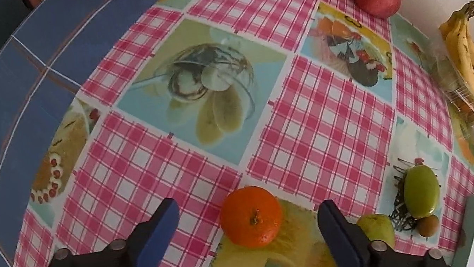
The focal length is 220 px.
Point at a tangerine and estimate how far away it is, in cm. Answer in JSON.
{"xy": [251, 216], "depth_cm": 11.8}
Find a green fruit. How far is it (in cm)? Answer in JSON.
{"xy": [421, 193], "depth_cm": 14.2}
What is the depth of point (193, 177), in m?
0.150
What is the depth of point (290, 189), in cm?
15.7
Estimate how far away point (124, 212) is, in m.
0.135
